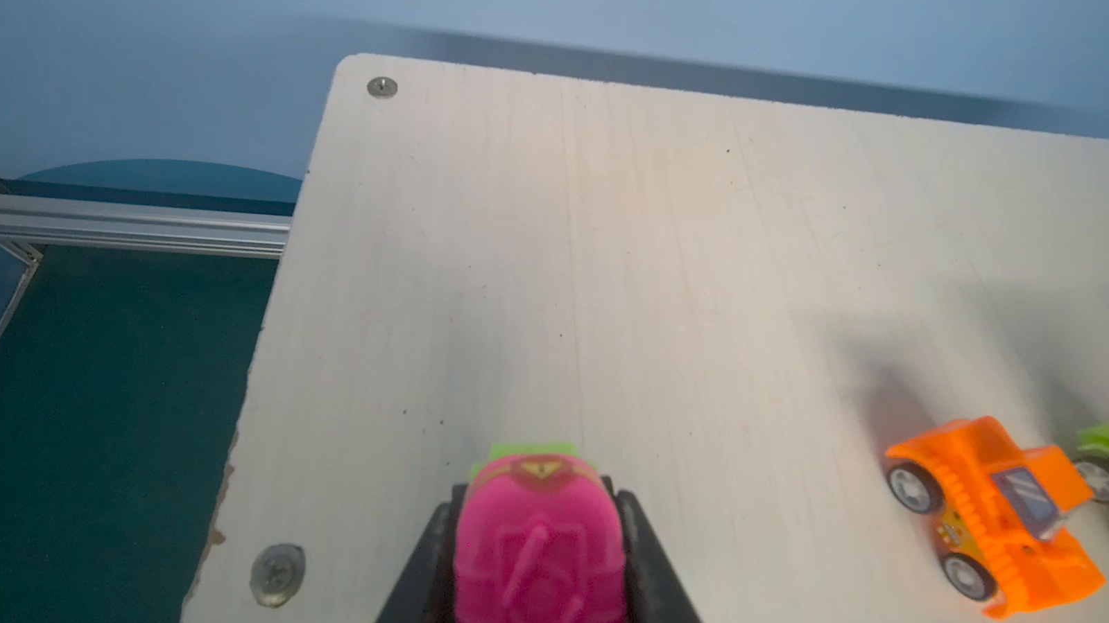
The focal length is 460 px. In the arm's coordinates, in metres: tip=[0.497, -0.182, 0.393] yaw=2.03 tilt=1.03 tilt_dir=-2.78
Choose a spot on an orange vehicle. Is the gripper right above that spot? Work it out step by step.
Orange vehicle: pixel (997, 493)
Spot straight below the gripper: (523, 524)
Error right in the image ≈ 0.122 m
Error up in the image ≈ 0.007 m
Image right, in the arm's axes = (cos(yaw), sin(yaw)) = (cos(2.03), sin(2.03)) = (-0.443, 0.896)
Image up, in the arm's axes = (-sin(yaw), cos(yaw)) = (-0.896, -0.443)
Move = error right × image right + error up × image up = 0.122 × (-0.443, 0.896) + 0.007 × (-0.896, -0.443) = (-0.060, 0.106) m
Target = tip + move = (0.497, -0.182) + (-0.060, 0.106) = (0.437, -0.076) m
Distance to move = √((-0.060)² + 0.106²) = 0.122 m
Lined up (within 0.02 m)? 0.122 ≥ 0.02, so no
